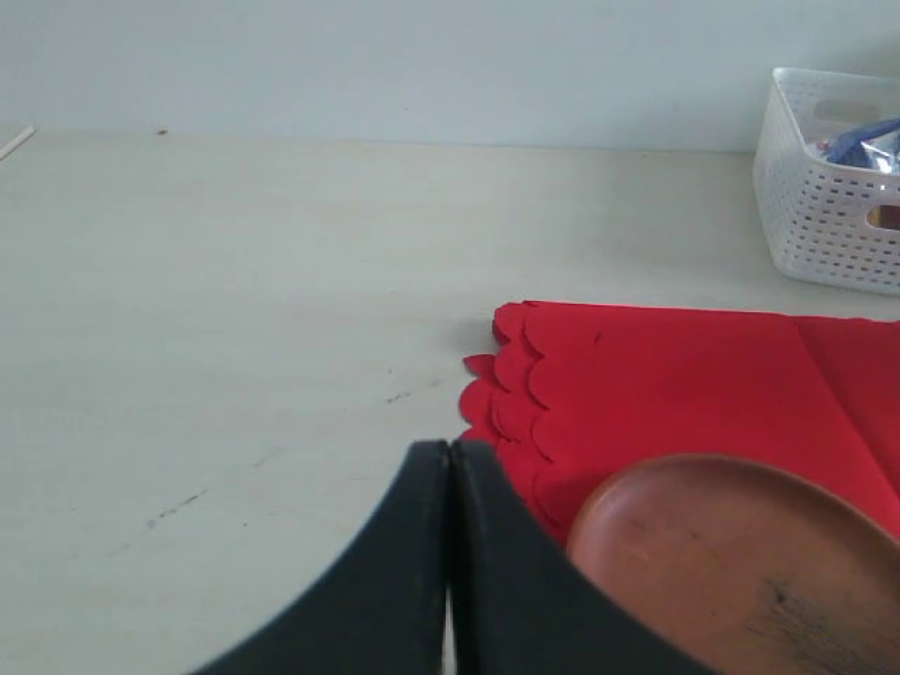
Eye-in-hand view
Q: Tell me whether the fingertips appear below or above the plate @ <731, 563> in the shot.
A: above
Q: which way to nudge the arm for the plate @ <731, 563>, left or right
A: right
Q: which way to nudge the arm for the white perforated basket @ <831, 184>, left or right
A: right
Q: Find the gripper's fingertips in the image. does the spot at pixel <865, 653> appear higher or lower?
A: lower
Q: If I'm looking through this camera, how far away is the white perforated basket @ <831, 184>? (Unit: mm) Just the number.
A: 433
